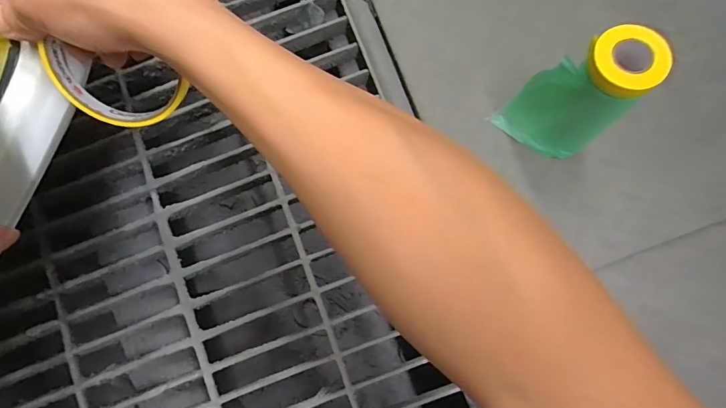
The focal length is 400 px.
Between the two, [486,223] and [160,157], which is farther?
[160,157]

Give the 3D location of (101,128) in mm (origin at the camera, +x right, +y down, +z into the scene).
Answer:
(-345, -100, 531)

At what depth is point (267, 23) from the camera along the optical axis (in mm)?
534

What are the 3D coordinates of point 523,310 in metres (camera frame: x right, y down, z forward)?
(0.060, 0.040, 0.150)

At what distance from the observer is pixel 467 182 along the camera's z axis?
0.527 feet

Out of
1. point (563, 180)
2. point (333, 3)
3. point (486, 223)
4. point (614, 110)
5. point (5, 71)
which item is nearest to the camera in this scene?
point (486, 223)

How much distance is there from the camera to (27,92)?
0.884 ft

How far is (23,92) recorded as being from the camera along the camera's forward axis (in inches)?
10.56

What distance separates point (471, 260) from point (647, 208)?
0.42 meters

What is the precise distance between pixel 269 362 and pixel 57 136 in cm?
60.9

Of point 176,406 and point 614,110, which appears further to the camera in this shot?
point 176,406

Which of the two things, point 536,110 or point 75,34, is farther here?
point 536,110

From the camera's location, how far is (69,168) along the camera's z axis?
52.6cm

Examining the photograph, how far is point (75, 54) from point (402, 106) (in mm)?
332

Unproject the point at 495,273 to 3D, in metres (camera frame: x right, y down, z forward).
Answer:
(0.050, 0.026, 0.150)

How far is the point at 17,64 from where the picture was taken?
0.869ft

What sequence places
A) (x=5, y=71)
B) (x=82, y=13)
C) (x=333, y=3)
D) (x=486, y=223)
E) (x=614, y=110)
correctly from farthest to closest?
1. (x=333, y=3)
2. (x=614, y=110)
3. (x=5, y=71)
4. (x=82, y=13)
5. (x=486, y=223)

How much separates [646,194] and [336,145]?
0.45 metres

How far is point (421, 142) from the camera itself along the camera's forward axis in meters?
0.17

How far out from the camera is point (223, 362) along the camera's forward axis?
1.562 ft

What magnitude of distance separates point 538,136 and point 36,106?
0.46 m

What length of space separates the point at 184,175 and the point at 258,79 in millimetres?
373

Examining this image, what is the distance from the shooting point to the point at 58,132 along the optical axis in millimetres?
284
